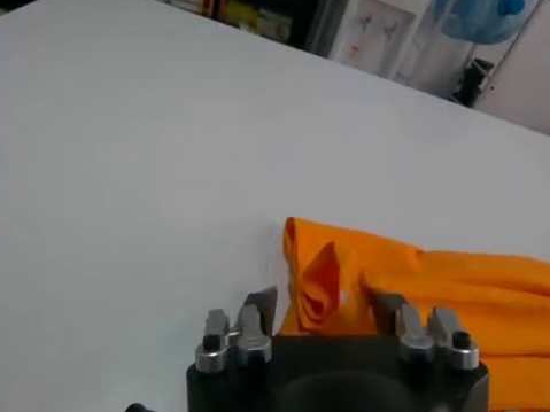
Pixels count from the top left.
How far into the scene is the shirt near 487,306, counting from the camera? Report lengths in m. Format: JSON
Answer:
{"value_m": 0.268}
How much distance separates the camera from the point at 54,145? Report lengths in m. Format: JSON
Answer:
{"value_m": 0.284}
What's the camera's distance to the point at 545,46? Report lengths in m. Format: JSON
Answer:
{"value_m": 1.735}
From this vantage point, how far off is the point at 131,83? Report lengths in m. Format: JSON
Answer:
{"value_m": 0.380}
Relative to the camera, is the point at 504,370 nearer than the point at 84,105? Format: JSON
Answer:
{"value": true}
